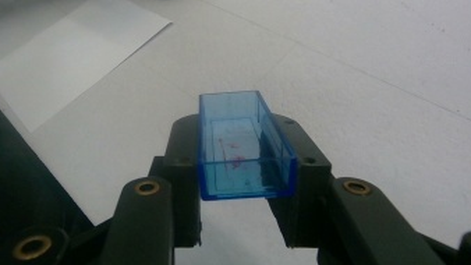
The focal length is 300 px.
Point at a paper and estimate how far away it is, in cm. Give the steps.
Pixel: (50, 70)
Endpoints: (8, 102), (136, 5)
Size in pixels = sqrt((136 - 8)^2 + (102 - 5)^2) = 161 px
Real size: about 14.8 cm
Distance = focal length * real size / size in pixels = 300 * 14.8 / 161 = 27.6 cm
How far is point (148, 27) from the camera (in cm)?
28.3
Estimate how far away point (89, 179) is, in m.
0.204
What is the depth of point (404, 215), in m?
0.161
